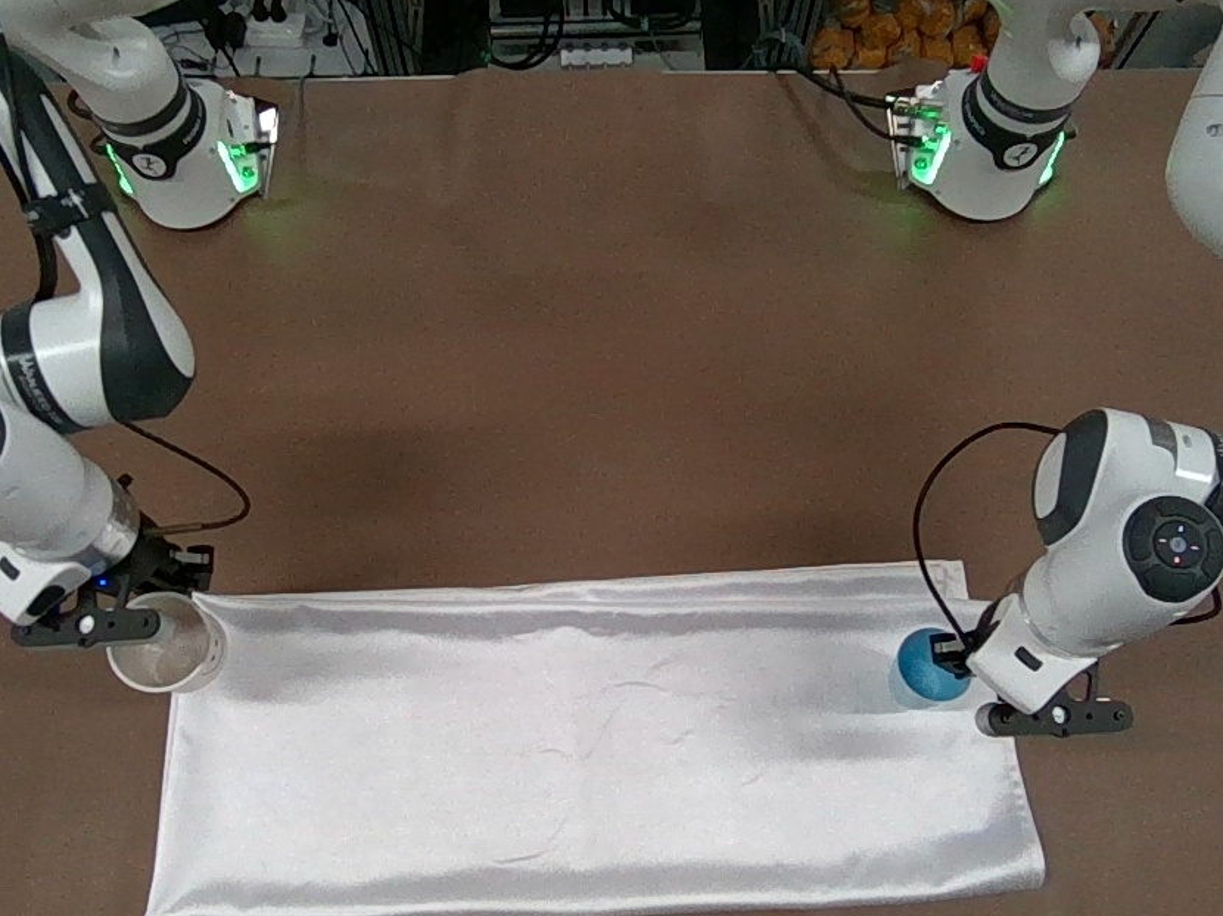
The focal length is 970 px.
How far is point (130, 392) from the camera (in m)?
0.67
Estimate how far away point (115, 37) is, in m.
1.05
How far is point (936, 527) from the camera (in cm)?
110.8
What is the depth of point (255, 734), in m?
1.05
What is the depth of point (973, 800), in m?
1.00
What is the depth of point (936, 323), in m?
1.20
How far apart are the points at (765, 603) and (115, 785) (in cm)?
72.5
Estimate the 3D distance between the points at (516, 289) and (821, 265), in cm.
38.9
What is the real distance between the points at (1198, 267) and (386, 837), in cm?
120.7
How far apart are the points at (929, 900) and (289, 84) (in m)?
1.30
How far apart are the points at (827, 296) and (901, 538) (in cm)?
33.0
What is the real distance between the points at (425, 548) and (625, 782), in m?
0.35
